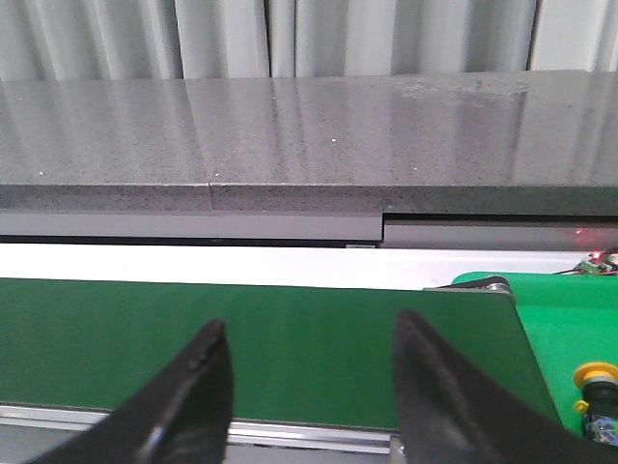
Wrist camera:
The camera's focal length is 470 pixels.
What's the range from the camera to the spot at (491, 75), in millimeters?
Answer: 1040 millimeters
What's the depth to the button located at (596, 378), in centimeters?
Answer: 38 centimeters
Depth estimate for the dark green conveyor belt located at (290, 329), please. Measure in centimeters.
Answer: 39 centimeters
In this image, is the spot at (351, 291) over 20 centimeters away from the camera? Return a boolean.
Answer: True
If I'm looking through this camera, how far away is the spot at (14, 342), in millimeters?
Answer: 399 millimeters
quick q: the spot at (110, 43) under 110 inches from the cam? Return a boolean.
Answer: True
